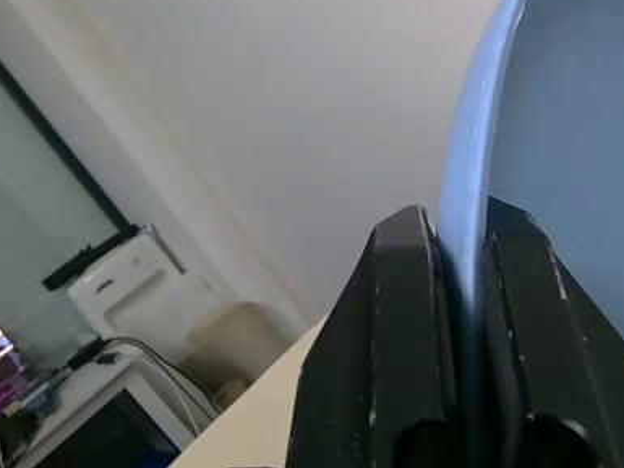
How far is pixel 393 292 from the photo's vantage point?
0.07m

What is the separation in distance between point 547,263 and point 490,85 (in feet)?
0.08

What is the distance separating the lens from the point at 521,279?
0.07 meters

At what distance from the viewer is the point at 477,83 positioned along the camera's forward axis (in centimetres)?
8.5

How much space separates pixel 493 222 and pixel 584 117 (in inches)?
2.98

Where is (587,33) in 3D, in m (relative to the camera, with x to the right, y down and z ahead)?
(0.061, -0.045, 0.133)

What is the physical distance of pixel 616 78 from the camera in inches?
5.67

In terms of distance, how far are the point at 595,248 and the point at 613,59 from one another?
46 millimetres

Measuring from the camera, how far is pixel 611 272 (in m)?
0.14

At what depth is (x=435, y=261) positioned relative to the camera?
7.4 cm

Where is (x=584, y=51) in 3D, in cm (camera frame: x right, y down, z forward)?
(6.1, -4.1, 13.4)

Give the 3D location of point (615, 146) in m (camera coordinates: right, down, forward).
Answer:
(0.073, -0.021, 0.145)

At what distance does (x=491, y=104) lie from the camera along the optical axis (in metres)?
0.08

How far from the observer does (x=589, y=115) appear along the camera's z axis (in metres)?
0.14

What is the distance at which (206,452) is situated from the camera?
0.64 m
